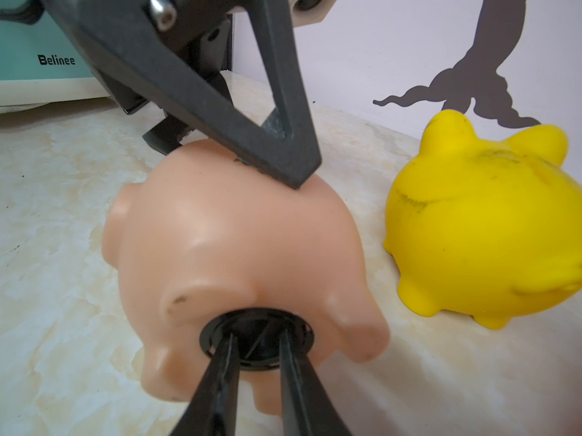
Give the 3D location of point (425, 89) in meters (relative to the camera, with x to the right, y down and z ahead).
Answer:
(0.241, -0.219, 0.475)

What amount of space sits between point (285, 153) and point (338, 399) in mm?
130

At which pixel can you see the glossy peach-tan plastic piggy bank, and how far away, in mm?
(232, 242), 76 mm

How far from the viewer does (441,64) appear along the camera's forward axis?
450mm

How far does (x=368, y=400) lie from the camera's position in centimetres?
14.6

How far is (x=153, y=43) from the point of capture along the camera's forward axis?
61mm

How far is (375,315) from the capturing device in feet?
0.30

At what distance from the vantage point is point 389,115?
52.2cm

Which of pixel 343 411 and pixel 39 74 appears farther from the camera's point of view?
pixel 39 74

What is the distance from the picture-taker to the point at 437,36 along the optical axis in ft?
1.44

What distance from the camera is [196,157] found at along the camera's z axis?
87 mm

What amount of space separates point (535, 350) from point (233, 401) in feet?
0.71

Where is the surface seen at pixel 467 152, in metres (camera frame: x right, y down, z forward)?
(0.110, -0.039, 0.170)

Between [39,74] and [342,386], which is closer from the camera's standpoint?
[342,386]

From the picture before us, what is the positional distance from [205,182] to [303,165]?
0.121 ft

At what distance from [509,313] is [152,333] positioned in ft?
0.65

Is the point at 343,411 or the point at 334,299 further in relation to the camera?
the point at 343,411

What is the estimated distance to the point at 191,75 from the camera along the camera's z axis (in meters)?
0.07
